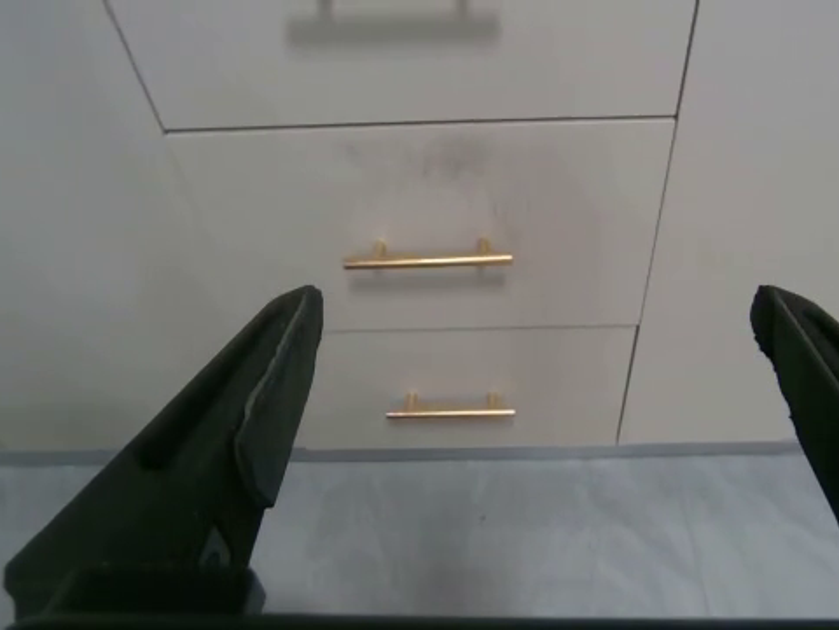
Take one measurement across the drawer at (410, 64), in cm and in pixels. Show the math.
True size ≈ 38.0 cm
Opposite edges: (137, 64), (682, 64)
Size in pixels = 682 - 137 = 545 px
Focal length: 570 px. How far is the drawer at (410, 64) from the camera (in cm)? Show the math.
Depth = focal length × true size / size in pixels = 570 × 38.0 / 545 = 39.7 cm
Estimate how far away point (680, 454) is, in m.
0.75
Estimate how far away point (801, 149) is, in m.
0.44
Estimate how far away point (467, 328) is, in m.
0.58
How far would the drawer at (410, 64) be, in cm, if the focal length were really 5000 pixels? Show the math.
Depth = focal length × true size / size in pixels = 5000 × 38.0 / 545 = 348.6 cm
